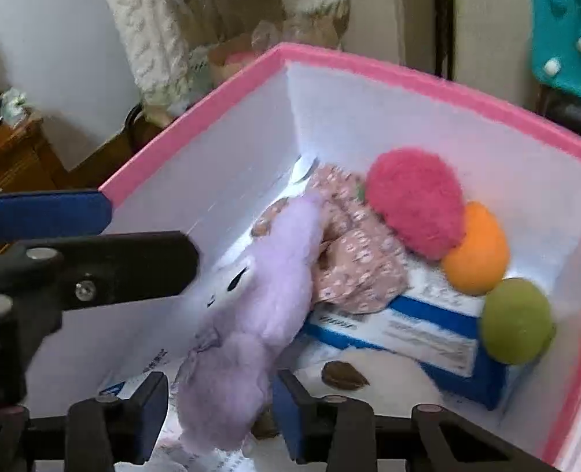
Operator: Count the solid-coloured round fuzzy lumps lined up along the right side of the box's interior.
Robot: Three
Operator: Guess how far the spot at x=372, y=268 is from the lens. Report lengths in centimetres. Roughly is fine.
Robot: 20 cm
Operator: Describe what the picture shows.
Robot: Black gripper parts reach over a white-walled box with a pink rim that holds several soft, fuzzy items in purple, brown, red, orange, green and white.
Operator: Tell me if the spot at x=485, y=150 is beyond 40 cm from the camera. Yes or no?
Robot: no
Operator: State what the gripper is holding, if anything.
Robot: Nothing, as far as can be seen
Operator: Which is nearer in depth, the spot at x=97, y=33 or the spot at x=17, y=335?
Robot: the spot at x=17, y=335
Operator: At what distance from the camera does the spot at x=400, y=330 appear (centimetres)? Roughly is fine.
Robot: 22 cm
